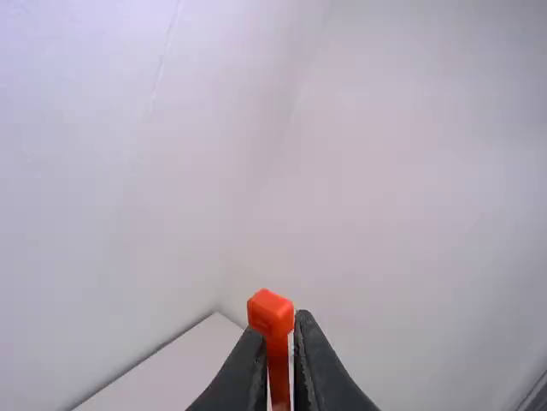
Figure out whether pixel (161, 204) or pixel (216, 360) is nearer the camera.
pixel (161, 204)

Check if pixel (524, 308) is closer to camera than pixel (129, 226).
no

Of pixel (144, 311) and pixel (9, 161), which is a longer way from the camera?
pixel (144, 311)

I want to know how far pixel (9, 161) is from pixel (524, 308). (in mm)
944

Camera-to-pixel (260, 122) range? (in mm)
774

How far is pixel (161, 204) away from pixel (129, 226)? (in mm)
70

